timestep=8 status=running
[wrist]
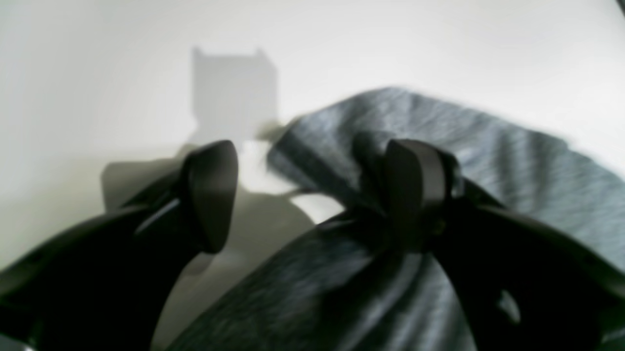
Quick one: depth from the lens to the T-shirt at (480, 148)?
5.4 inches

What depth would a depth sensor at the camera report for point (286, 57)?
5.0 inches

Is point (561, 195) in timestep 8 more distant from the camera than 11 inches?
nope

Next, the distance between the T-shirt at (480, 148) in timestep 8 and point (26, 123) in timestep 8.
8.1 inches

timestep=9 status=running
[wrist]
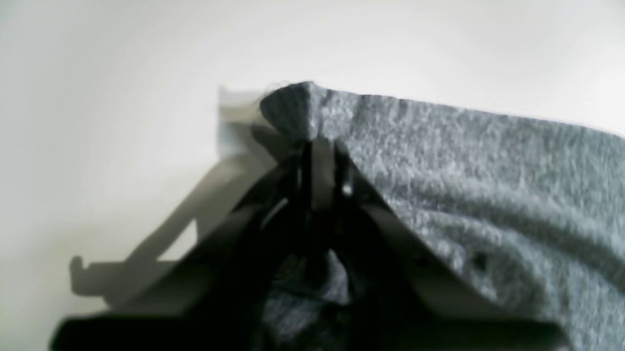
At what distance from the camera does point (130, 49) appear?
5.3 inches

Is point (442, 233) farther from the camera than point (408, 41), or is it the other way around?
point (408, 41)

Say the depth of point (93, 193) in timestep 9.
4.8 inches

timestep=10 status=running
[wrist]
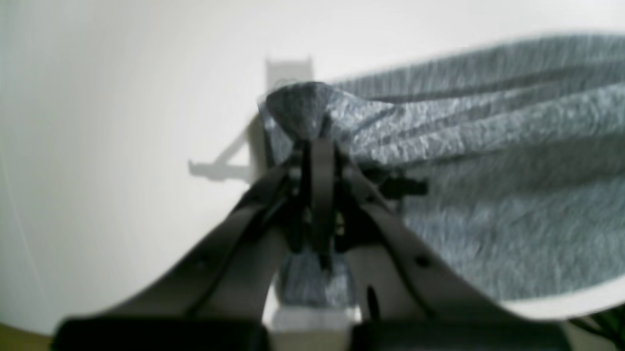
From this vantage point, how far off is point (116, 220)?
10.6 inches

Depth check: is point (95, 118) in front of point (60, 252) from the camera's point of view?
yep

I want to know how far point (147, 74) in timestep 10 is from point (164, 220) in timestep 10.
5.3 inches

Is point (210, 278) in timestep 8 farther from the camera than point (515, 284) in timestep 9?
nope

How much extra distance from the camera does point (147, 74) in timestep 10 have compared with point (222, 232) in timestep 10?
6.3 inches

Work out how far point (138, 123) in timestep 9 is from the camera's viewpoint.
5.1 inches

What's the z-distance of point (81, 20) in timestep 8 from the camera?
4.5 inches

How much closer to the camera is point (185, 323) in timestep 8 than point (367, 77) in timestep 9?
1.5 inches

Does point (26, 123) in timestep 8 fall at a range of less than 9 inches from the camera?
yep

